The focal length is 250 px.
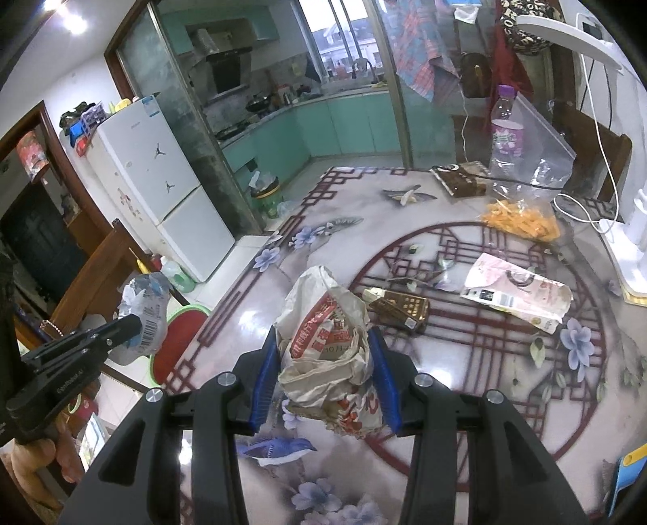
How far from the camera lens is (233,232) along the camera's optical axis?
206.4 centimetres

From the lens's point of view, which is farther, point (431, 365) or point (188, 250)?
point (188, 250)

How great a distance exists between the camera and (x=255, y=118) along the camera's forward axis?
6.481 ft

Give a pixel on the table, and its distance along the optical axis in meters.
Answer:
(485,384), 0.222 meters

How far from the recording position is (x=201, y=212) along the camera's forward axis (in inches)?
65.14

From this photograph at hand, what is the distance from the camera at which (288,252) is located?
19.18 inches

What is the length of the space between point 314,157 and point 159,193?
192.8 cm

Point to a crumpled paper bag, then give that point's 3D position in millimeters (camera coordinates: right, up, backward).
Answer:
[324, 347], at (0, -31, -101)

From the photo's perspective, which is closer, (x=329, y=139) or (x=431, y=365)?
(x=431, y=365)

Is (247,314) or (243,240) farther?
(243,240)

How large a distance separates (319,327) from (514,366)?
0.276 meters

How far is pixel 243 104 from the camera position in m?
2.296

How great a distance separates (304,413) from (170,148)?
1.821 meters

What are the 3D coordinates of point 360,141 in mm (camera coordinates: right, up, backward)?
(390, 1398, -2368)

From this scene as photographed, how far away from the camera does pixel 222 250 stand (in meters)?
1.889

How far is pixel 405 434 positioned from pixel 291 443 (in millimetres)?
249

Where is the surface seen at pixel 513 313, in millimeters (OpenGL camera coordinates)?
(247, -53, -252)

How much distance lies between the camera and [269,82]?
8.362ft

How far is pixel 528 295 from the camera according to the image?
235mm
